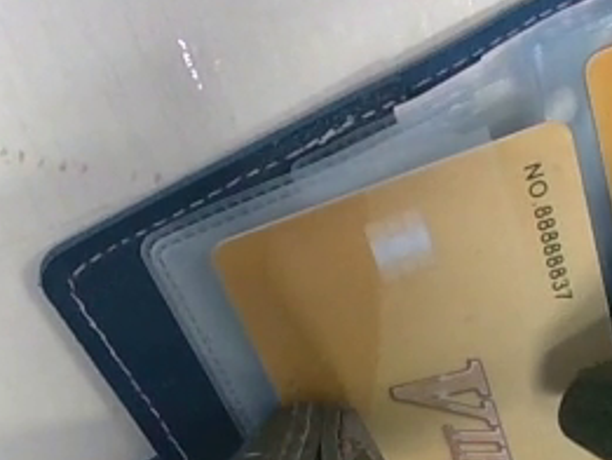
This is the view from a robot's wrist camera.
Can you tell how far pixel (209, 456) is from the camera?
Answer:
Around 0.147 meters.
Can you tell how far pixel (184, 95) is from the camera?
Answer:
Around 0.126 meters.
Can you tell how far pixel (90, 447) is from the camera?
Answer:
Around 0.143 meters.
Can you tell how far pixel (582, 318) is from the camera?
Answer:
Around 0.148 meters.
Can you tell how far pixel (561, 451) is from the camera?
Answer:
Around 0.158 meters.
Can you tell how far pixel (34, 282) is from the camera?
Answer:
Around 0.130 meters.
